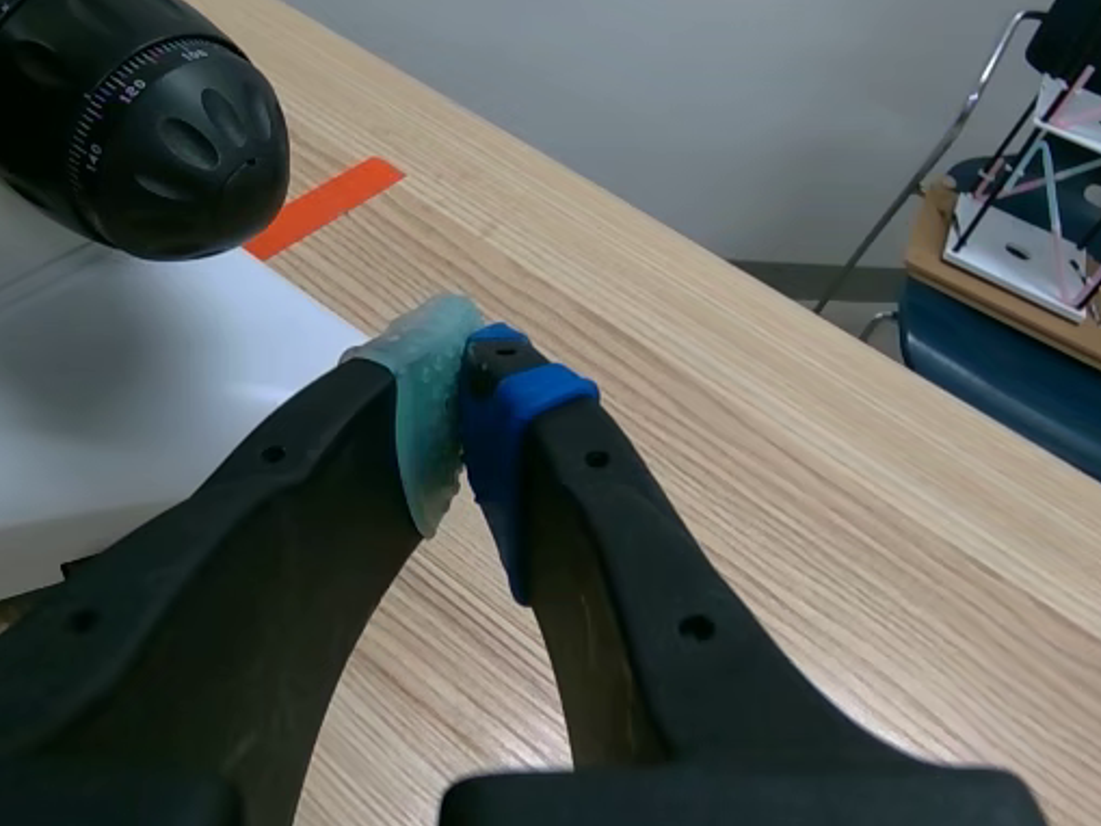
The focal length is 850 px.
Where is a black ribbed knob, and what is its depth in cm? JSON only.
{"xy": [120, 111], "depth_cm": 15.8}
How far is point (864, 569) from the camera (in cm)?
29.6
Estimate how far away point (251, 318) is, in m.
0.242
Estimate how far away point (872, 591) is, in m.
0.290
